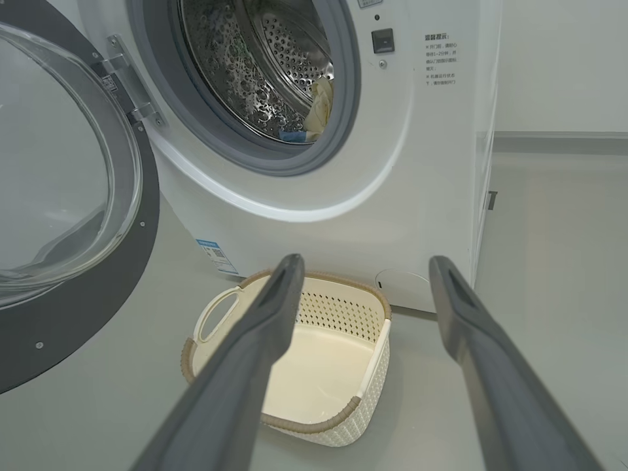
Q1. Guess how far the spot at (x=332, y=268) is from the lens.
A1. 55.8cm

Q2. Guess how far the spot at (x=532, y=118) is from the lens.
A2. 77.0cm

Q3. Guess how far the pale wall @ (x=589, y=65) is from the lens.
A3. 63.9cm

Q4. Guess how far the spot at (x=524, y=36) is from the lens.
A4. 66.2cm

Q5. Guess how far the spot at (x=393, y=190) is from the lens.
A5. 39.0cm

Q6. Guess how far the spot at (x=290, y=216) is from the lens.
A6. 52.0cm

